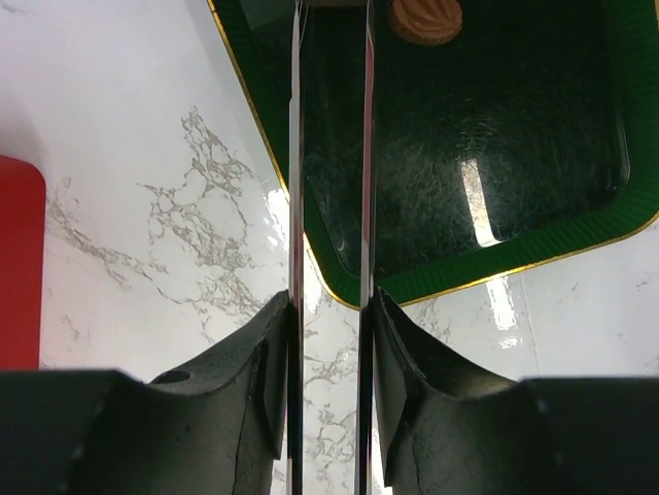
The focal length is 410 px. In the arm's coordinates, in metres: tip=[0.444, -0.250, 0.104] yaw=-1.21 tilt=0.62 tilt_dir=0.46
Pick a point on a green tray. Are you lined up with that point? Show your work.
Green tray: pixel (589, 193)
Spot straight below the gripper: (343, 243)
Error right in the picture ≈ 0.132 m
Error up in the picture ≈ 0.029 m
Picture right, in the arm's axes = (cos(yaw), sin(yaw)) = (cos(-1.21), sin(-1.21)) = (0.353, -0.936)
Picture up, in the arm's axes = (-sin(yaw), cos(yaw)) = (0.936, 0.353)
Move = error right × picture right + error up × picture up = 0.132 × (0.353, -0.936) + 0.029 × (0.936, 0.353) = (0.074, -0.113) m
New position = tip + move = (0.444, -0.250) + (0.074, -0.113) = (0.518, -0.363) m
Distance to move = √(0.074² + (-0.113)²) = 0.135 m
Lined up (within 0.02 m)? 0.135 ≥ 0.02, so no
